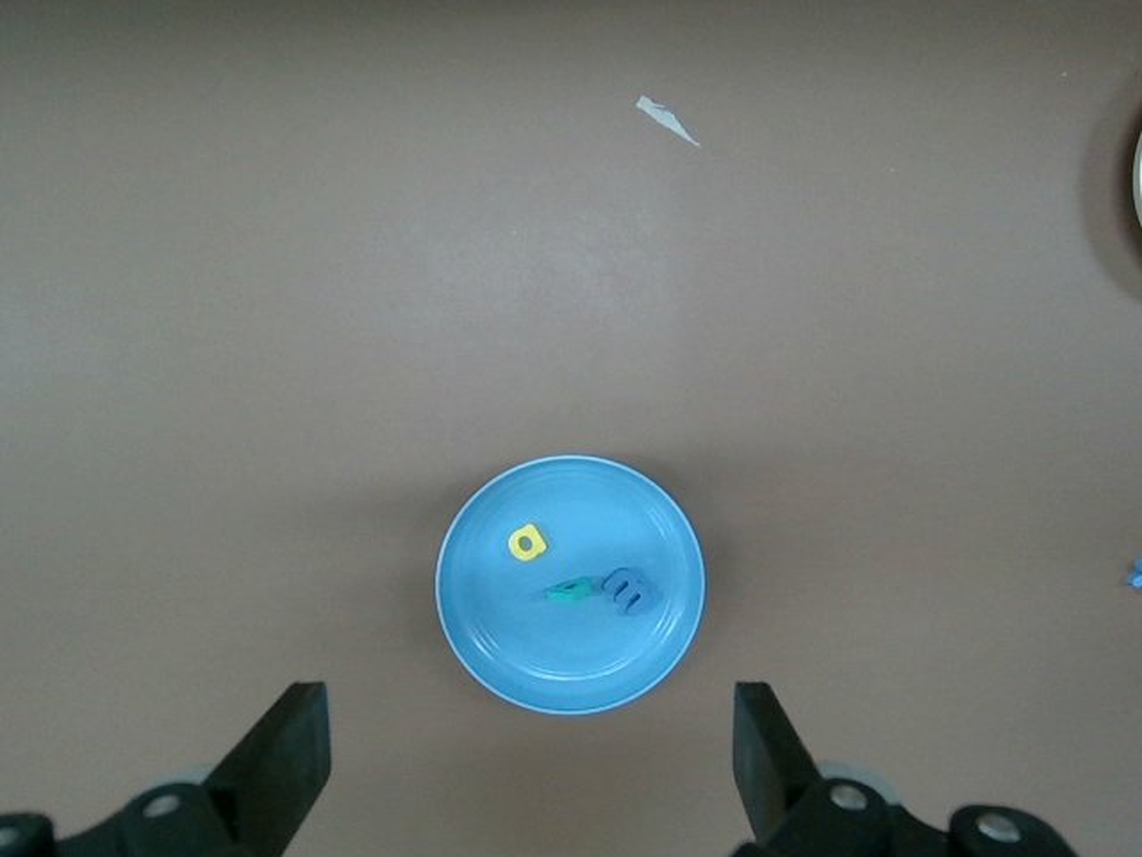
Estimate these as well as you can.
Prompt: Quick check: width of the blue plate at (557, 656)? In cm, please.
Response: 19.7 centimetres

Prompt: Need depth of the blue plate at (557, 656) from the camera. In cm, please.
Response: 53.0 centimetres

